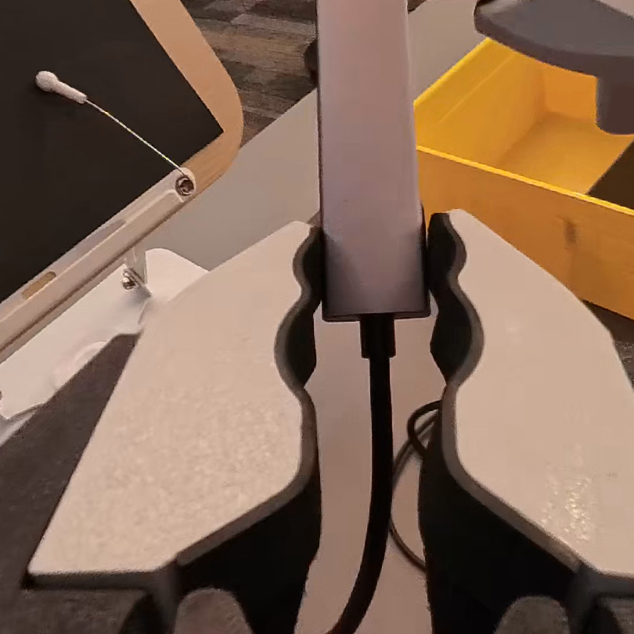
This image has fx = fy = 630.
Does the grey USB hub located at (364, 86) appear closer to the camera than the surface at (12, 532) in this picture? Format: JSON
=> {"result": false}
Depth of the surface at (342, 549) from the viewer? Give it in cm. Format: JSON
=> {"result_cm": 35.7}
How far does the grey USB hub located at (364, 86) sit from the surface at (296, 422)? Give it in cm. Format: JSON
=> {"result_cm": 8.3}
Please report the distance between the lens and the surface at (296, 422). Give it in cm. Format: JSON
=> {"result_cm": 8.1}
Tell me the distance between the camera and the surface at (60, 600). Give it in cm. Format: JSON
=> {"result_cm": 6.6}
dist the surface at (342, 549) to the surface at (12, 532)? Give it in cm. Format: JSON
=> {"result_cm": 30.7}
